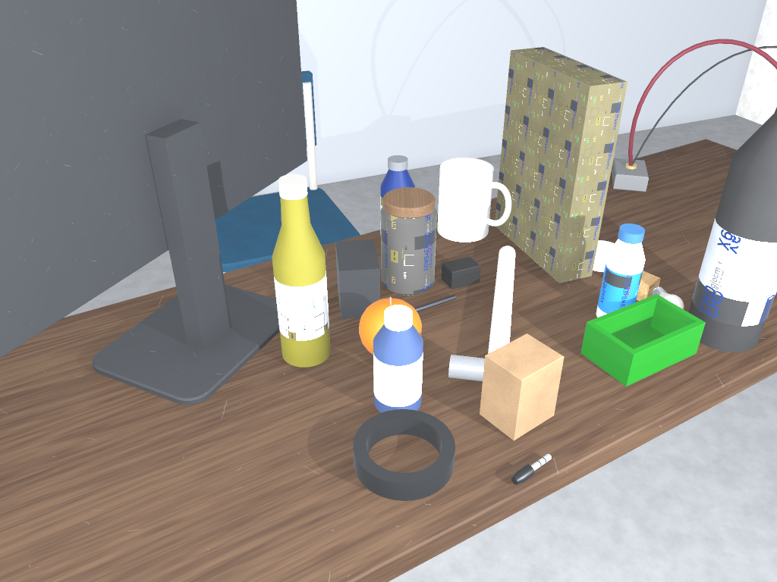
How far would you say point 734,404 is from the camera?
2106mm

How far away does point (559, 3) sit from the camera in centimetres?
352.0

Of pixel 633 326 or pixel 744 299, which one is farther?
pixel 633 326

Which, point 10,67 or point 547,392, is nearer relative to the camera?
point 10,67

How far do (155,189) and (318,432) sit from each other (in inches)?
12.36

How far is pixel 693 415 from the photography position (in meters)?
0.794

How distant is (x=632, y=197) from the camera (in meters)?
1.237

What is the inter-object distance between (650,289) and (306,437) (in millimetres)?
515

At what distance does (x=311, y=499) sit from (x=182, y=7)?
0.516 metres

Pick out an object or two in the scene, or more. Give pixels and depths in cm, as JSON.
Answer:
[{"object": "bottle", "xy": [622, 270], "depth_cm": 85.9}, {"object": "box", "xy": [520, 386], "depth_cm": 68.5}]

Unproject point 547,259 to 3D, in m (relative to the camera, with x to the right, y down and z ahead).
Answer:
(0.233, -0.046, 1.007)

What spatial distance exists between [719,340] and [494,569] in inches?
38.86

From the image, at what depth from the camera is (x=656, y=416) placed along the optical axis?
0.758m

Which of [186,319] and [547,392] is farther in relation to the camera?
[186,319]

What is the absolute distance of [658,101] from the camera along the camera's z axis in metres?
4.107

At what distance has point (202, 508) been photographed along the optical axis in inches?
25.65

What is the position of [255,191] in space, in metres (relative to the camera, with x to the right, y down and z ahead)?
(-0.175, -0.131, 0.906)

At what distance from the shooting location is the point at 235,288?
96.2 centimetres
